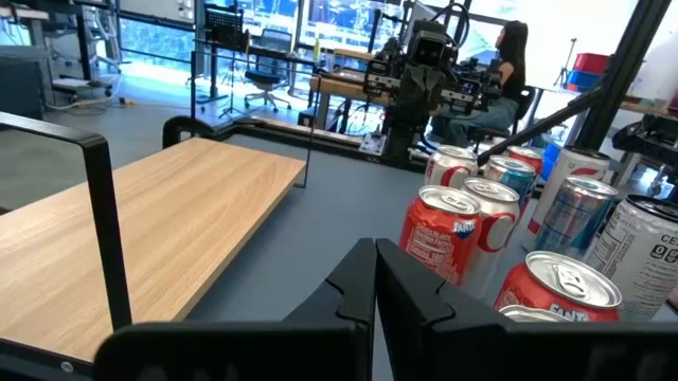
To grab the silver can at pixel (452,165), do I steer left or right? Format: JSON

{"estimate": "right"}

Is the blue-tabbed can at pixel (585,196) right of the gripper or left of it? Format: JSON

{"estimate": "right"}

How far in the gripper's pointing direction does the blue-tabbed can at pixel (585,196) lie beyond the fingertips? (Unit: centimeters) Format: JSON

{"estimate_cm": 24.8}

